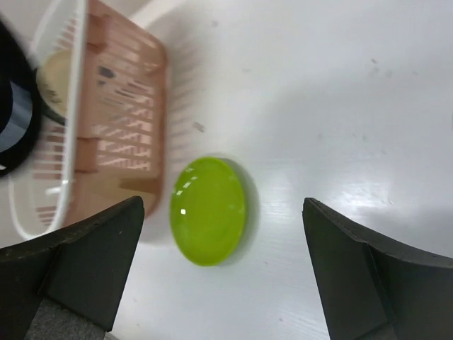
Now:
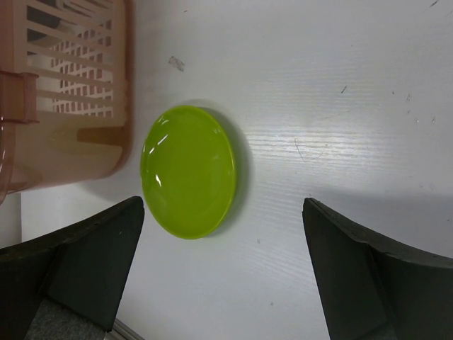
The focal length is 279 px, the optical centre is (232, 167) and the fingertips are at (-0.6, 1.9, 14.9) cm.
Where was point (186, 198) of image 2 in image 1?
[205, 230]
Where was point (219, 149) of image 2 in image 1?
[233, 189]
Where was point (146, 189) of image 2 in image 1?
[173, 224]
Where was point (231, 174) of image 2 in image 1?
[241, 209]
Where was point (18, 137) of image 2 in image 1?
[82, 184]
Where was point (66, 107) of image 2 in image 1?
[116, 162]
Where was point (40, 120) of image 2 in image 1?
[98, 171]
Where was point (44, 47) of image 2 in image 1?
[104, 119]
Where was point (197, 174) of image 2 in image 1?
[215, 209]
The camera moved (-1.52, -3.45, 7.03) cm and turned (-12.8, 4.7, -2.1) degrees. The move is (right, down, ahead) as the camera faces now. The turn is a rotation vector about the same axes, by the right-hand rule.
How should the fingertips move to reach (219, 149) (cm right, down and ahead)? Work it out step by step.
Same point in image 1: (233, 189)
Lens distortion: small
Without the rotation = (233, 189) rotated by (12.8, -4.7, 2.1) degrees = (210, 126)
Shift in y = 126 - 149 = -23 px
Pixels from centre = 126 - 167 = -41 px
Depth = (focal length * move down - pixels from centre * move ahead) / shift = (279 * (-3.45) - (-41) * 7.03) / (-23) = (-962.55 - (-288.23)) / (-23) = -674.32 / (-23) = 29.3 cm
Right of the camera = (x - centre x) * depth / focal length = (219 - 232) * 29.3 / 279 = -1.4 cm
Down from the camera = (y - centre y) * depth / focal length = (149 - 167) * 29.3 / 279 = -1.9 cm
Offset = (right, down, depth) - fingertips = (-1.4, -1.9, 29.3) - (-0.6, 1.9, 14.9) = (-0.8, -3.8, 14.4) cm
Is that point where the fingertips would close? no
